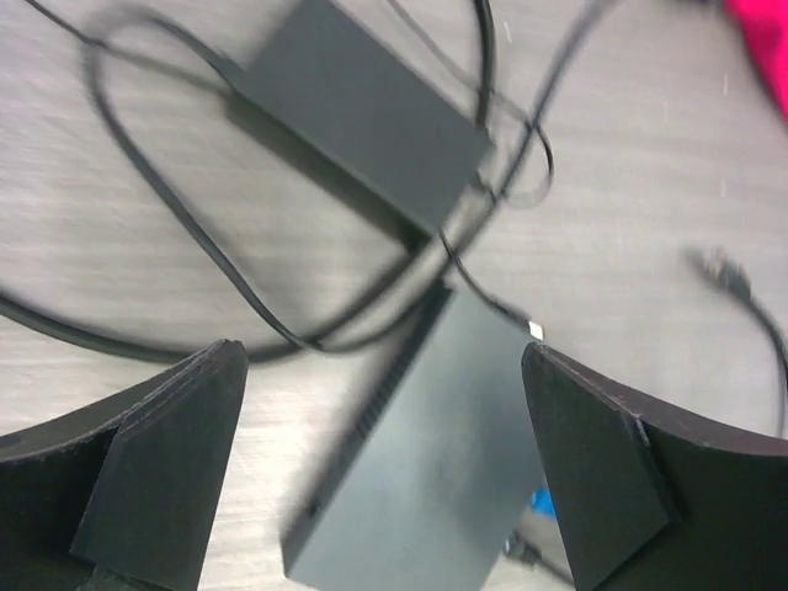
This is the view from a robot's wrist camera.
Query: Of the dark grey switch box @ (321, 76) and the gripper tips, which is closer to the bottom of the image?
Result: The gripper tips are nearer the bottom of the image than the dark grey switch box @ (321, 76).
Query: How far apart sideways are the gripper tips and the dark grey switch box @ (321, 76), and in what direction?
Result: Something like 25 mm left.
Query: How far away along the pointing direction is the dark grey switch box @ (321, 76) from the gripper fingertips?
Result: The dark grey switch box @ (321, 76) is 107 mm ahead.
